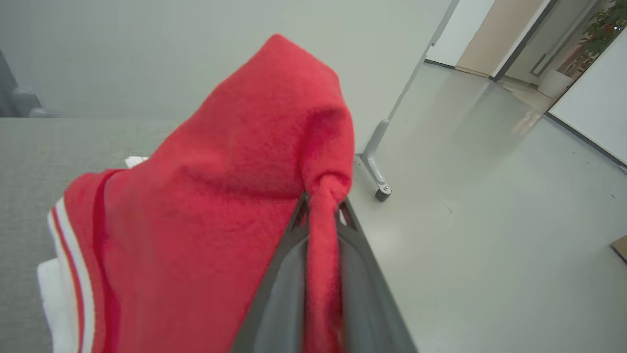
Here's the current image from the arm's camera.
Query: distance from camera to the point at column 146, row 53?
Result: 52.1 cm
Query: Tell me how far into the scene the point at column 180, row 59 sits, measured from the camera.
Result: 55.3 cm
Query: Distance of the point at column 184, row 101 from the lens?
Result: 62.6 cm
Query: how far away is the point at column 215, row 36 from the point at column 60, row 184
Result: 45.9 cm
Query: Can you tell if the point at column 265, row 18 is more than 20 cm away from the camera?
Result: yes
